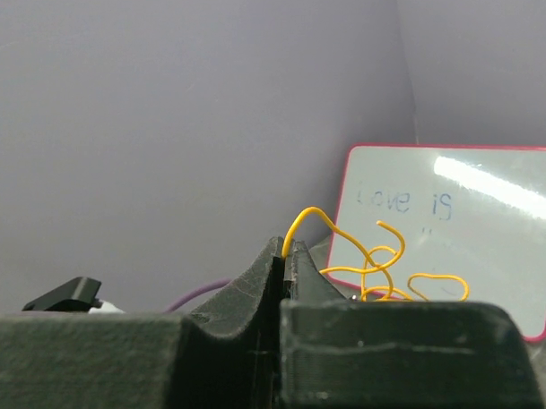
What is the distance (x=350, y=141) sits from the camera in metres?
0.87

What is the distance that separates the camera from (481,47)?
2.142ft

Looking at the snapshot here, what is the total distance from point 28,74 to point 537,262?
79.1 centimetres

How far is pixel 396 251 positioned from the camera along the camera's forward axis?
28.49 inches

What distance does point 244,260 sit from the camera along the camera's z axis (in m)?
0.88

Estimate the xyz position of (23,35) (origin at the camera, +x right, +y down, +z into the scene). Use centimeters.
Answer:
(-33.3, -22.8, 54.2)

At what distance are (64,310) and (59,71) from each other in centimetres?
35.5

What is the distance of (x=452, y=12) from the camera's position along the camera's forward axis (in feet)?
2.17

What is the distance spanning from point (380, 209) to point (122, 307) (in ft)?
1.79

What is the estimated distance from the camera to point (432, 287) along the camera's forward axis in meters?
0.67

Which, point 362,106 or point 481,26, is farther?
point 362,106

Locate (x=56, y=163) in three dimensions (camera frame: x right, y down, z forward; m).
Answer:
(-0.335, -0.064, 0.628)

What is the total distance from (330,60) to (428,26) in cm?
20.2

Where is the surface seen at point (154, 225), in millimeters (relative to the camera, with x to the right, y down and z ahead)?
(-219, 38, 745)

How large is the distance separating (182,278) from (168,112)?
1.135 ft

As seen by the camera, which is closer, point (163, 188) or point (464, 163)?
point (464, 163)

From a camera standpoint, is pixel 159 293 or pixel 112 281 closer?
pixel 112 281

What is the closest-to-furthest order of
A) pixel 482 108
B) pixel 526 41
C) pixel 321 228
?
pixel 526 41 < pixel 482 108 < pixel 321 228

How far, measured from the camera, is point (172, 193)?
733 mm

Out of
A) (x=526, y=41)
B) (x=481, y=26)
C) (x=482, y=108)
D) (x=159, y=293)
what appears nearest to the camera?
(x=526, y=41)

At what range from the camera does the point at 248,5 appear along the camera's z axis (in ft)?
2.13

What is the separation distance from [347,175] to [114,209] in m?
0.46

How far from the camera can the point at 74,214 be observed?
673 mm
